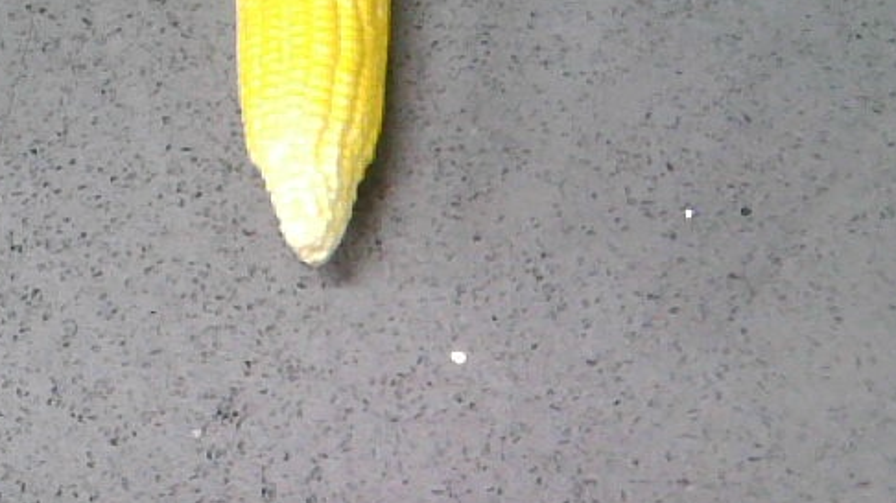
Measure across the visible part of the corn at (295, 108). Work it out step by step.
True size ≈ 4.1 cm
Opposite edges: (242, 108), (382, 108)
Apparent size = 382 − 242 = 140 px
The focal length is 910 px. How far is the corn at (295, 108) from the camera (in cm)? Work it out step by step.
Depth = focal length × true size / apparent size = 910 × 4.1 / 140 = 26.6 cm
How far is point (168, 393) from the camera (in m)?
0.26
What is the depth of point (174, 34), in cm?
32.0
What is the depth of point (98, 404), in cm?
25.8
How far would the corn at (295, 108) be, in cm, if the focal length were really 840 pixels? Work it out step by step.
Depth = focal length × true size / apparent size = 840 × 4.1 / 140 = 24.6 cm
